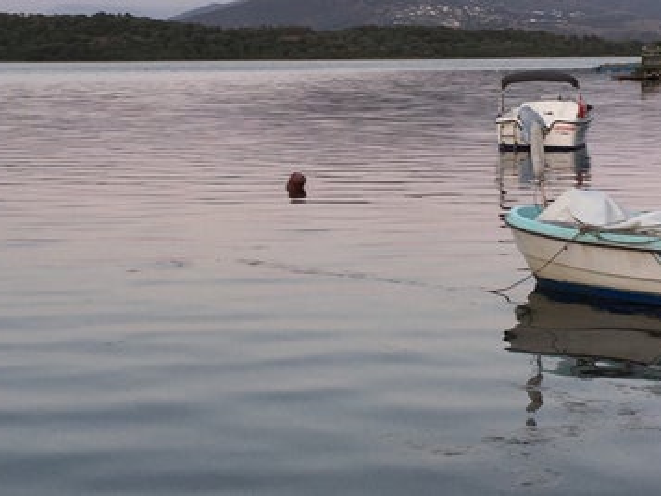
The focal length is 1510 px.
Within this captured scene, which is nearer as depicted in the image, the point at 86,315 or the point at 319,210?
the point at 86,315

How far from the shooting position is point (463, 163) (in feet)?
128

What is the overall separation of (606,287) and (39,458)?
27.4ft

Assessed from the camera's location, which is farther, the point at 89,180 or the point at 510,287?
the point at 89,180

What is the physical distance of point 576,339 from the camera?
16.0 metres

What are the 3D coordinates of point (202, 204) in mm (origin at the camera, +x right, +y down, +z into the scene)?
(-2454, -836, 28997)

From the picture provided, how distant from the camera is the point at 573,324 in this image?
1680cm

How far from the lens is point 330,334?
16109 millimetres

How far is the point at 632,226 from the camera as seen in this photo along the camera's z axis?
17.1 m

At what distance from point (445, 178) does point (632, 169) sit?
5.69 meters

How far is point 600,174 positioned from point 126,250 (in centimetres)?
1699

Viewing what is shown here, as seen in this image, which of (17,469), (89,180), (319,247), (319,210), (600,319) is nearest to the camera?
(17,469)

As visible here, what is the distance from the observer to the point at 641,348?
1537 cm

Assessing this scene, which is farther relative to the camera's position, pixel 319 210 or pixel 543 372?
pixel 319 210

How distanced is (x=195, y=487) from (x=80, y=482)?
0.83 m

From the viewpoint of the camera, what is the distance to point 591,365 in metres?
14.6

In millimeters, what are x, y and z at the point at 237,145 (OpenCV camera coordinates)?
(-2841, -3154, 46340)

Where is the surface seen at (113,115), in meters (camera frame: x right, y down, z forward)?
(-9.82, -6.00, 68.43)

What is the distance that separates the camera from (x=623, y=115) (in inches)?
2658

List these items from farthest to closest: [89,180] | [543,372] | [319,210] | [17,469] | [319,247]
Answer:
[89,180]
[319,210]
[319,247]
[543,372]
[17,469]

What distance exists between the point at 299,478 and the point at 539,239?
796 centimetres

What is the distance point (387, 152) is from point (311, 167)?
5.61 metres

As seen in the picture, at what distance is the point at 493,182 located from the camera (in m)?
34.0
